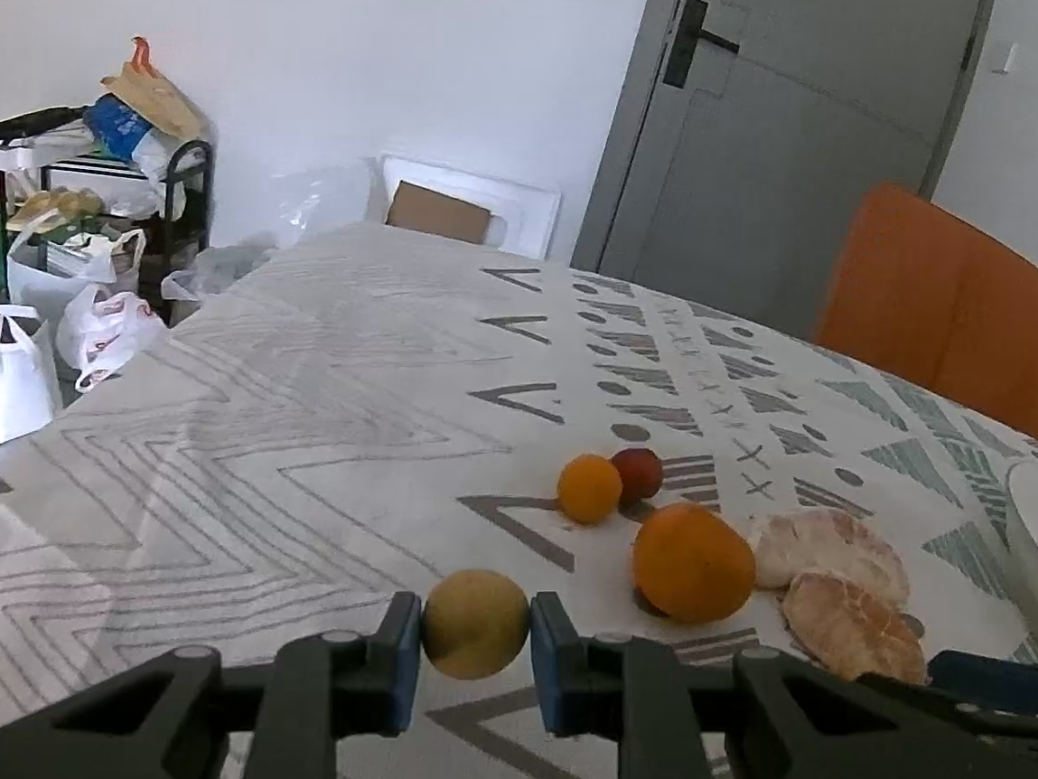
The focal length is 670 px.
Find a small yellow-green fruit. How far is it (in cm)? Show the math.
Position in the image: (476, 622)
Edge pixels: (476, 569), (476, 680)
Apparent span = 680 − 569 = 111 px
True span ≈ 2.4 cm
Depth = focal length × true span ÷ apparent span = 670 × 2.4 ÷ 111 = 14.5 cm
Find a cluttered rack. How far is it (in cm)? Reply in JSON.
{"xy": [97, 206], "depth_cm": 150.3}
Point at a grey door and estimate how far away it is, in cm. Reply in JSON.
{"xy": [801, 61], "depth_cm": 130.9}
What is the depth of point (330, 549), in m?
0.208
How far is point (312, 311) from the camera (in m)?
0.343
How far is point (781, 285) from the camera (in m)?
1.625
